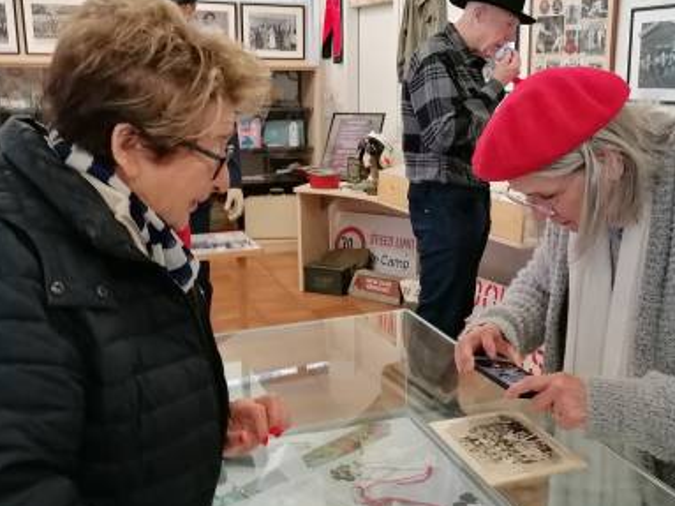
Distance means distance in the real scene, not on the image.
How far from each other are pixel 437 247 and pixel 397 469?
167cm

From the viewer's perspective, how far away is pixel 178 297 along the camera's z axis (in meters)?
0.91

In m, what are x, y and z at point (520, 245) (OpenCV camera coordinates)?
(0.91, -0.03, 3.63)

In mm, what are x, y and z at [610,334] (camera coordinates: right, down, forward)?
(520, 154, 1386)

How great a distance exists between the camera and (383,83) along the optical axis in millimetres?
5812

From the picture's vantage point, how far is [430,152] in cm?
301

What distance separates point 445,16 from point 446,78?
2.09 m

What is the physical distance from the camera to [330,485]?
1.50 metres

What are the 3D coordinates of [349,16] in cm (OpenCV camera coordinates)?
(11, -194, 609)

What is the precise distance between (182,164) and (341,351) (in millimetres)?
1269

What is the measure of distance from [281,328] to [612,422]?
3.92 feet

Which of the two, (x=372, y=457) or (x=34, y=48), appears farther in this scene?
(x=34, y=48)

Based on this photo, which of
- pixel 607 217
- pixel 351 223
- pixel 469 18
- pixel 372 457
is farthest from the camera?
pixel 351 223

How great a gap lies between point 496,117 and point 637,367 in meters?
0.51

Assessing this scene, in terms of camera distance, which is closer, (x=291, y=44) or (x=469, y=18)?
(x=469, y=18)

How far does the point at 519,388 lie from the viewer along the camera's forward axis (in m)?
1.40

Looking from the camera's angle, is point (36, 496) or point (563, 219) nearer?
point (36, 496)

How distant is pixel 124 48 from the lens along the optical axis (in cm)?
84

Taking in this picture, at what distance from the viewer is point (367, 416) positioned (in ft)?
5.89

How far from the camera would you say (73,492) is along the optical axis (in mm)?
749

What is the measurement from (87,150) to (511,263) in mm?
3965

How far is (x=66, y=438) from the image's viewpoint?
2.43ft

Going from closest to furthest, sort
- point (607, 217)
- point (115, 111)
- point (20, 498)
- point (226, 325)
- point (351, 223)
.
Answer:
point (20, 498) → point (115, 111) → point (607, 217) → point (226, 325) → point (351, 223)
